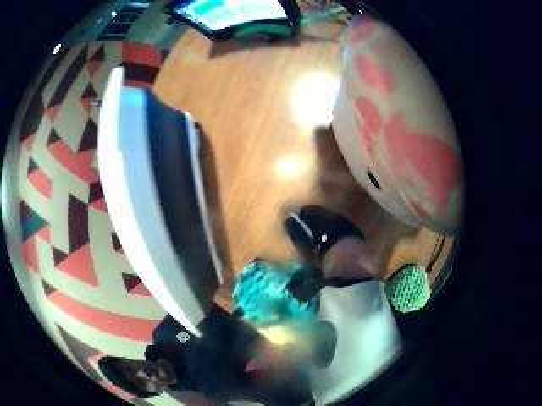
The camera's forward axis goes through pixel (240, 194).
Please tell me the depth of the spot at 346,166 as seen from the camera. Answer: The camera is 9.7 centimeters from the spot at 346,166.
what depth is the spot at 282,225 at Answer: It's about 14.5 centimeters away.
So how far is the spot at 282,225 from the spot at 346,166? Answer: Estimated: 9.1 centimeters.
